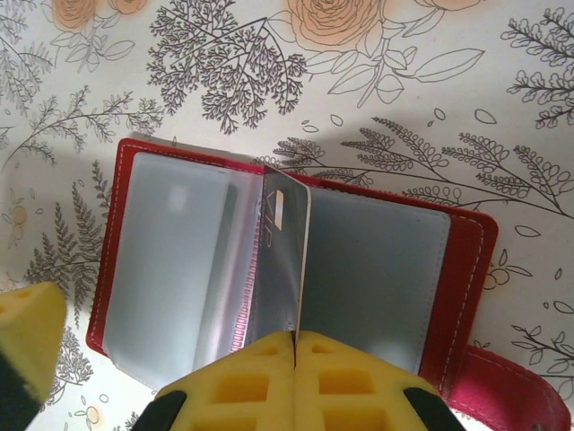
the depth at the card located at (280, 260)? Answer in cm.
10.8
20cm — is the bench located at (430, 108) closer than that to the camera? (Y/N)
Y
Can you tell if the wallet located at (377, 269) is more than 24cm away from the camera? (Y/N)
N
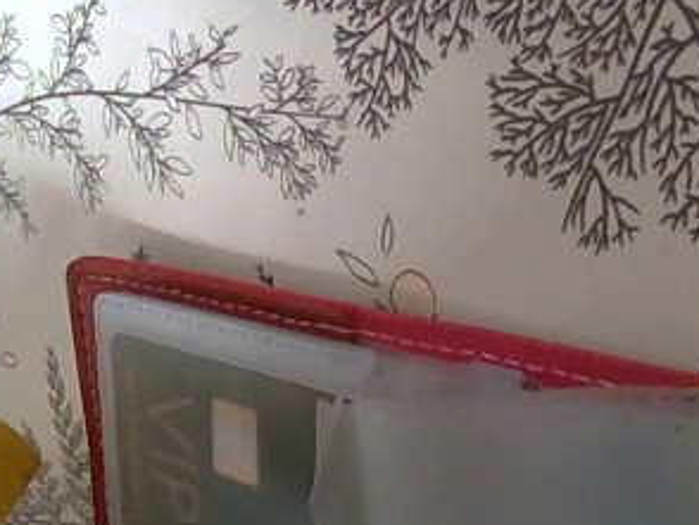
the depth at point (533, 440)? Answer in cm.
9.2
4.4cm — is point (488, 155) closer than that to the camera? (Y/N)
N
Can you tell if point (562, 407) is more than 6cm away from the camera? (Y/N)
Y
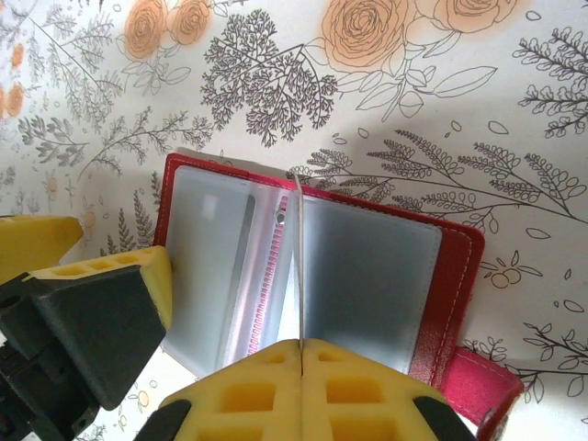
the depth at the card holder located at (455, 277)? Answer in cm.
12.1
30cm — is point (20, 315) closer than that to the camera? (Y/N)
Y
Can you tell if point (363, 99) is more than 6cm away from the camera? (Y/N)
Y
